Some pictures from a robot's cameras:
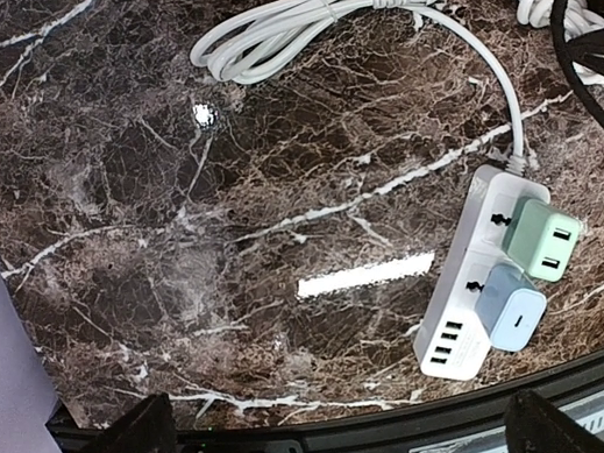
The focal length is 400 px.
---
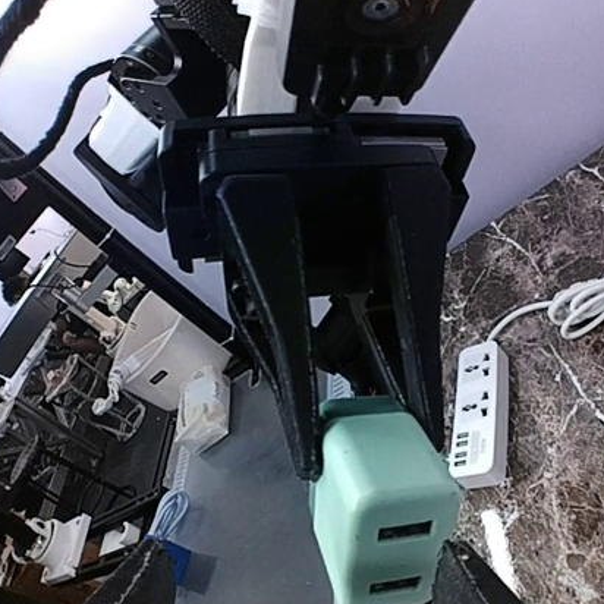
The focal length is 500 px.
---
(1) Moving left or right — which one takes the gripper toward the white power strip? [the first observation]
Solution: Right
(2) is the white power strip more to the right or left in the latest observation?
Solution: Right
